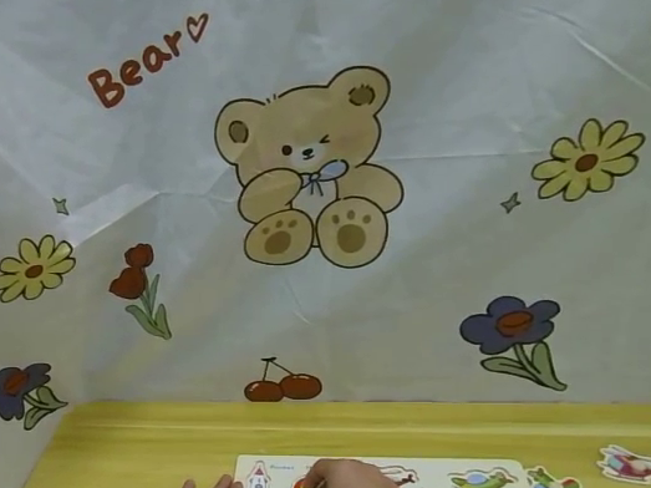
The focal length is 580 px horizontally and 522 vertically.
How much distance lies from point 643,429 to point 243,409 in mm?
437

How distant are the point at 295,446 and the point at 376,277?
235mm

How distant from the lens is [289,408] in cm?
73.0

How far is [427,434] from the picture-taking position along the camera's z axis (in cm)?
68.7

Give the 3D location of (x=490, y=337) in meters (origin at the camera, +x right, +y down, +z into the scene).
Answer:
(0.176, 0.116, 0.694)

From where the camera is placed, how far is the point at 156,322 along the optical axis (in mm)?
669

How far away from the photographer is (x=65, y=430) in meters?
0.689

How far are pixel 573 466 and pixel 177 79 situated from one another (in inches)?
23.18

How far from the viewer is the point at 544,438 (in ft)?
2.250

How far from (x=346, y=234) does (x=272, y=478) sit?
0.304m

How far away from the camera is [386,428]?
2.294 ft

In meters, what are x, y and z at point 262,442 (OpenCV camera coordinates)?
(-0.071, 0.261, 0.674)

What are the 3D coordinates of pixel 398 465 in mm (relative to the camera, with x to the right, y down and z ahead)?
(78, 267, 644)

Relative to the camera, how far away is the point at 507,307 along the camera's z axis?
2.224ft

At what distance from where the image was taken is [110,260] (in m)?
0.646

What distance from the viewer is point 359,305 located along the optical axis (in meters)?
0.670

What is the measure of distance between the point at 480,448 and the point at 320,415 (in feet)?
0.583

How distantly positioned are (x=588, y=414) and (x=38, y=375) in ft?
2.076
